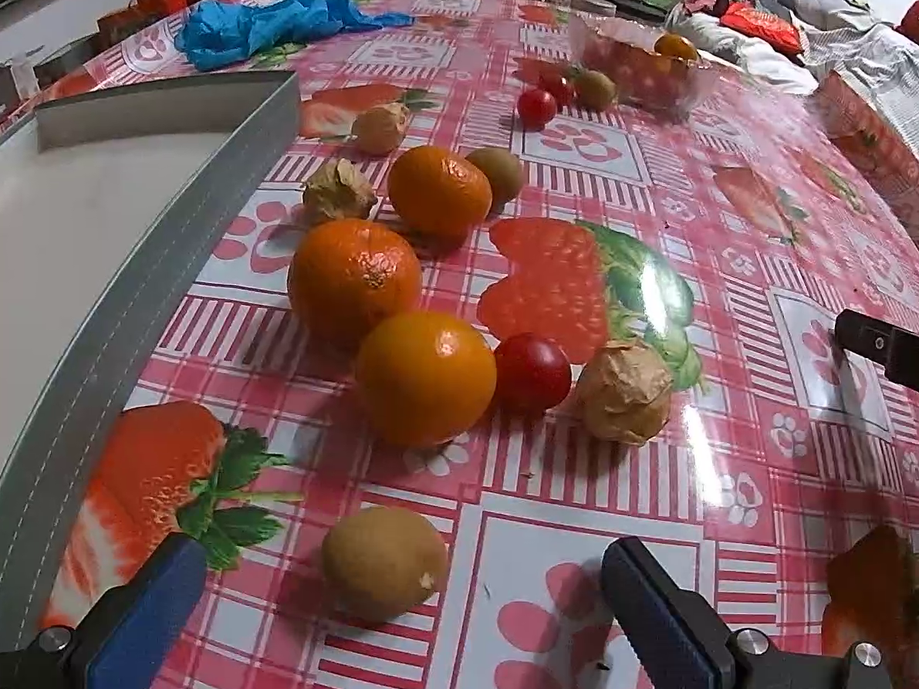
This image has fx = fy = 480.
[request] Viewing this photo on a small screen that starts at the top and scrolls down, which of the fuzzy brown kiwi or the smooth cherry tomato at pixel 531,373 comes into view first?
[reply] the smooth cherry tomato
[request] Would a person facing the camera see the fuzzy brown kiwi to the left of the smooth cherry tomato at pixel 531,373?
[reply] no
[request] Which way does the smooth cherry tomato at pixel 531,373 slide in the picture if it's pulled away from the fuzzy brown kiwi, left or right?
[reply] right
